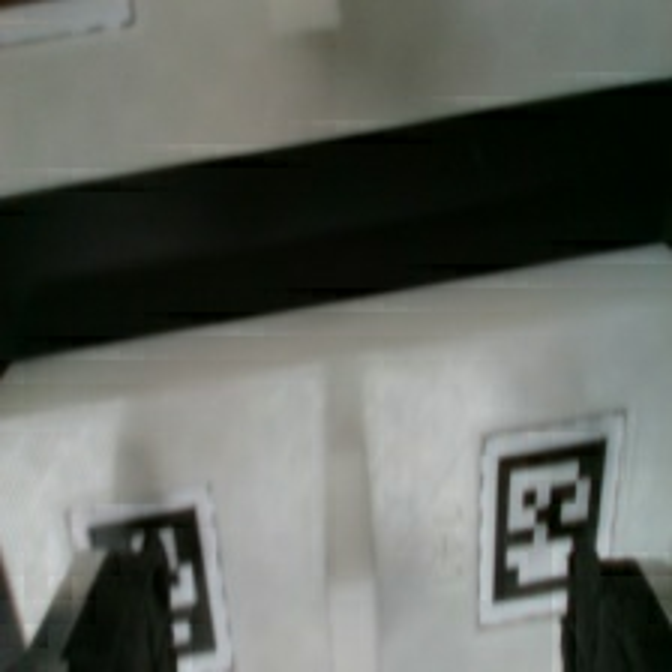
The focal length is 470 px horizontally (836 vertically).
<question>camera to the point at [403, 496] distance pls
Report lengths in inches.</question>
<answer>Approximately 3 inches.</answer>
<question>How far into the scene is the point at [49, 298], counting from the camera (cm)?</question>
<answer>Approximately 9 centimetres.</answer>
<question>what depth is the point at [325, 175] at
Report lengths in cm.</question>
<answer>Approximately 8 centimetres.</answer>
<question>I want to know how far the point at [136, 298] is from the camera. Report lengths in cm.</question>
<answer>Approximately 9 centimetres.</answer>
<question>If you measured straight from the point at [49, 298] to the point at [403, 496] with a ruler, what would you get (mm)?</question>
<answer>Approximately 69 millimetres.</answer>
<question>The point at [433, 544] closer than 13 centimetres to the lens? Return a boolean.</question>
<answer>True</answer>
